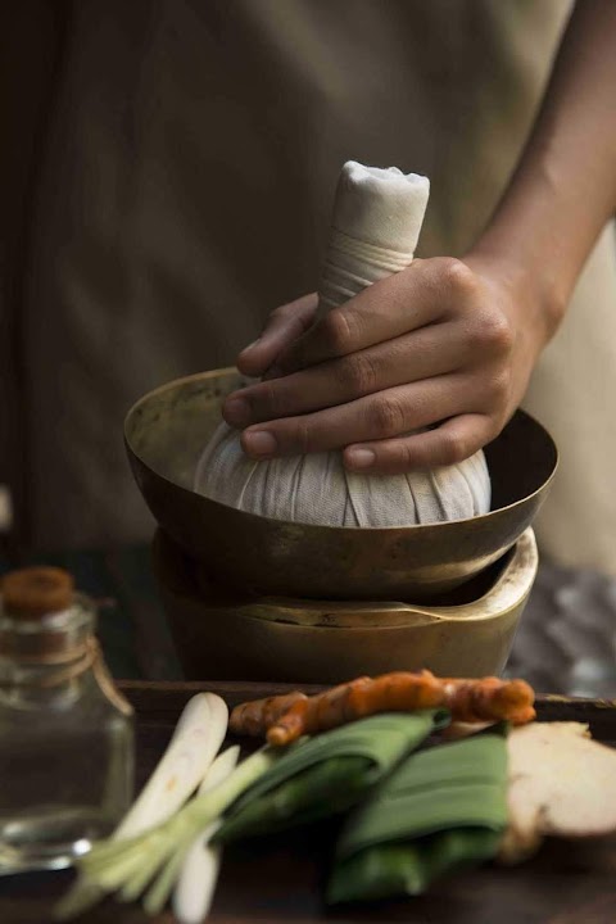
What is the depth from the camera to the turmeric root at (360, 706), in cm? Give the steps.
Edges: (229, 719), (534, 694)
Real span parallel to the image plane ≈ 10.3 cm
Span in the image = √((534 − 229)² + (719 − 694)²) = 306 px
Focal length ≈ 2670 px
Distance from the camera = focal length × real span / span in the image = 2670 × 10.3 / 306 = 89.9 cm
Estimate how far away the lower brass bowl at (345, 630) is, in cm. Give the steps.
Edges: (161, 599), (530, 596)
Real span parallel to the image plane ≈ 13.1 cm
Span in the image = √((530 − 161)² + (599 − 596)²) = 369 px
Distance from the camera = focal length × real span / span in the image = 2670 × 13.1 / 369 = 94.8 cm
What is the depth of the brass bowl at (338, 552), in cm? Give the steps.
Edges: (123, 428), (548, 491)
Real span parallel to the image plane ≈ 15.1 cm
Span in the image = √((548 − 123)² + (491 − 428)²) = 430 px
Distance from the camera = focal length × real span / span in the image = 2670 × 15.1 / 430 = 93.8 cm
